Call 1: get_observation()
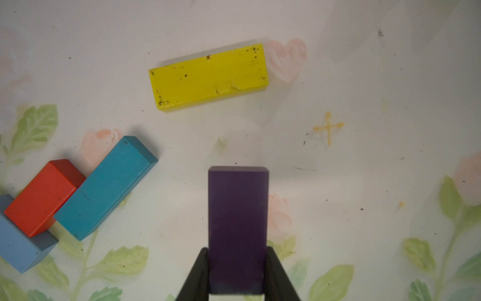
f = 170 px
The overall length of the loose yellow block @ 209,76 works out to 0.09 m.
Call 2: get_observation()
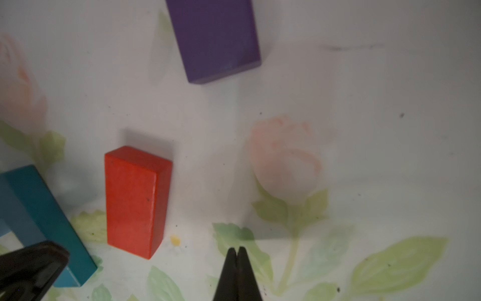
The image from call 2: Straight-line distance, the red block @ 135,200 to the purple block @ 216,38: 0.08 m.
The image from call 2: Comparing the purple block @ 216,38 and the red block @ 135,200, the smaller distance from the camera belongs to the purple block.
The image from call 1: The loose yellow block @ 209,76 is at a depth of 0.13 m.
